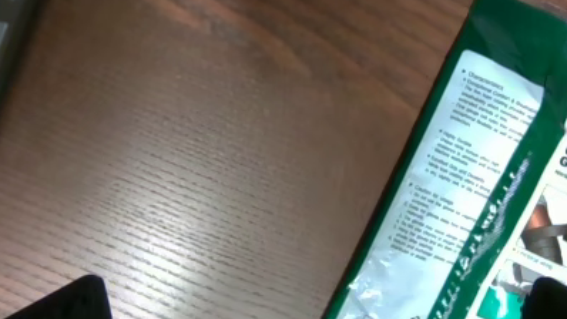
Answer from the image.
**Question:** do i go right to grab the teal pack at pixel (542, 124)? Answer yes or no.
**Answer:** yes

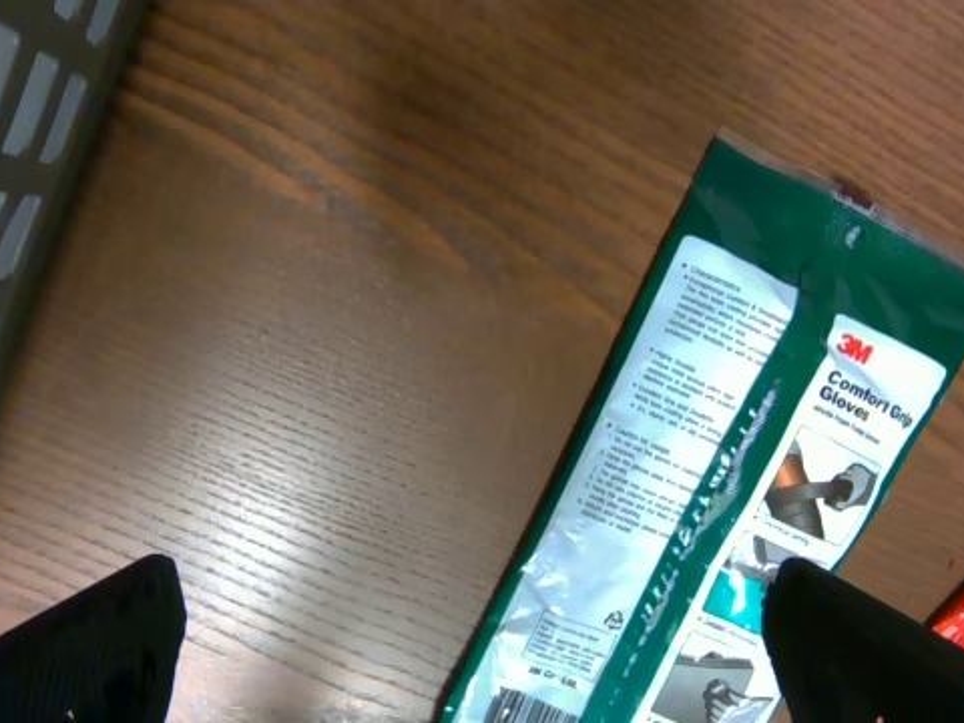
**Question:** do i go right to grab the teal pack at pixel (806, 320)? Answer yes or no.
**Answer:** yes

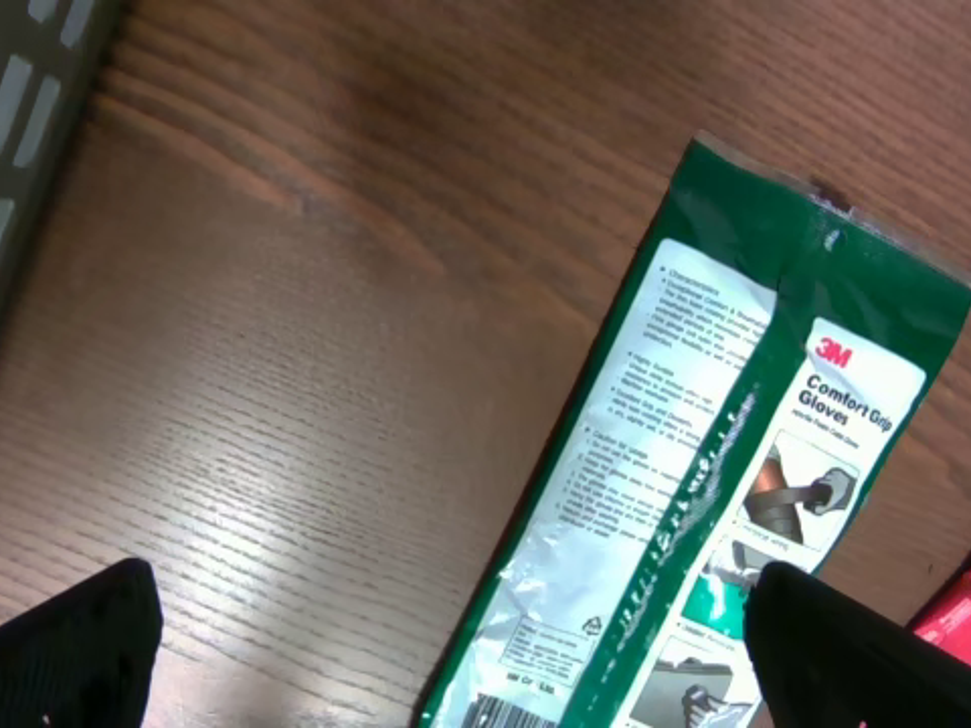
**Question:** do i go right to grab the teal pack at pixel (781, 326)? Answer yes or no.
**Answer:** yes

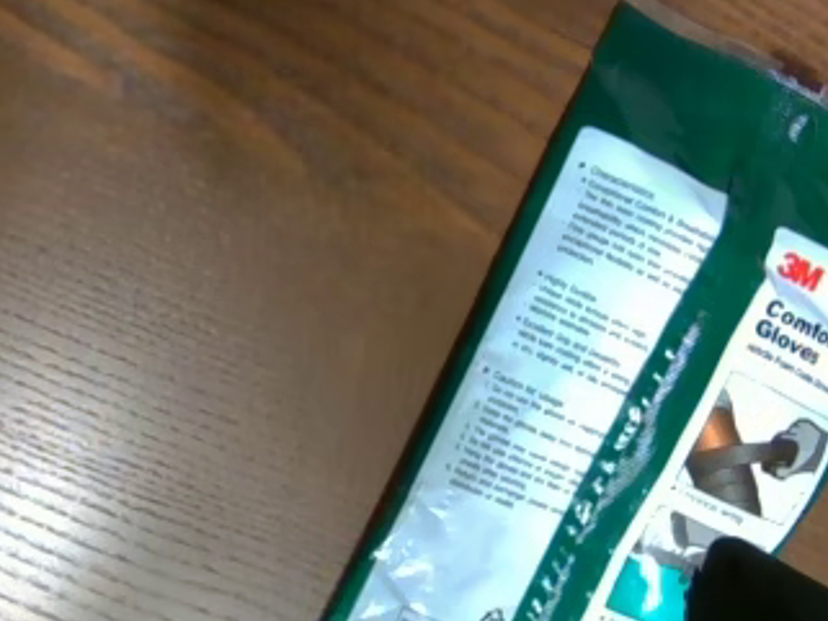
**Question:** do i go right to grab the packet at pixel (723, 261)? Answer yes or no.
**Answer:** yes

